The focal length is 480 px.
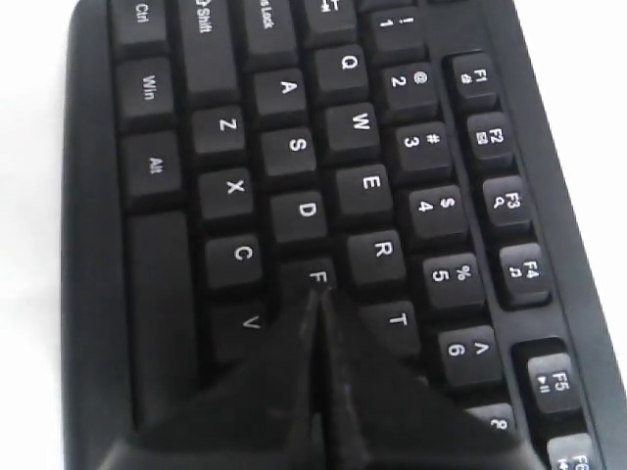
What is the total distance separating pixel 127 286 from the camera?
0.130 meters

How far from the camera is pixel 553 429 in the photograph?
11.9 cm

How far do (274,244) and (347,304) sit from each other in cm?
3.2

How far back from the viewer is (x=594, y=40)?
0.169 meters

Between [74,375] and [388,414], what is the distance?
9.8 cm

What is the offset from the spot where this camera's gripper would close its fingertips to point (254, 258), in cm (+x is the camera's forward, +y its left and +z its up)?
(0.8, 1.7, 2.2)

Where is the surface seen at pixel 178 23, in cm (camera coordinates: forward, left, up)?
(14.6, 4.0, 5.8)

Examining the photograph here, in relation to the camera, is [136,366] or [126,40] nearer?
[136,366]

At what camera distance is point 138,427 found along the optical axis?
12.2cm

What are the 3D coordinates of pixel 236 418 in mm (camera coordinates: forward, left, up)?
(61, 10, -25)

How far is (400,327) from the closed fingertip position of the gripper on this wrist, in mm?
22

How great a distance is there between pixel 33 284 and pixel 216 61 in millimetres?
85

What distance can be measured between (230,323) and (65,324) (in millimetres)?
47

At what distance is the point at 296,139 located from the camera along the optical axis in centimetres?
13.6

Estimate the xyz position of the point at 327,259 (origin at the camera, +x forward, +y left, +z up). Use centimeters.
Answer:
(12.9, -0.4, -1.2)

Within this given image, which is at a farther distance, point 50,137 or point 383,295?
point 50,137

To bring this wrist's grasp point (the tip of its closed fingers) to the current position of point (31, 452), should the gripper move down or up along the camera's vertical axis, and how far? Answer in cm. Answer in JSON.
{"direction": "down", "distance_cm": 3.2}

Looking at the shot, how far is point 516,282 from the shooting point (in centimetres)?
12.7

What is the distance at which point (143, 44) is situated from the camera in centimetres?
14.5

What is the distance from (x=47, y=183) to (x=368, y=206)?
0.100m

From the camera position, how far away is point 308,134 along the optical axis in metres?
0.136

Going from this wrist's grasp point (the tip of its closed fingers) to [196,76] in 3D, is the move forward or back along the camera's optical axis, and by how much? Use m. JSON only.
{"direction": "forward", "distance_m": 0.021}

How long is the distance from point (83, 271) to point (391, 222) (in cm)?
8.5

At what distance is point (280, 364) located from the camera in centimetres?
8.0
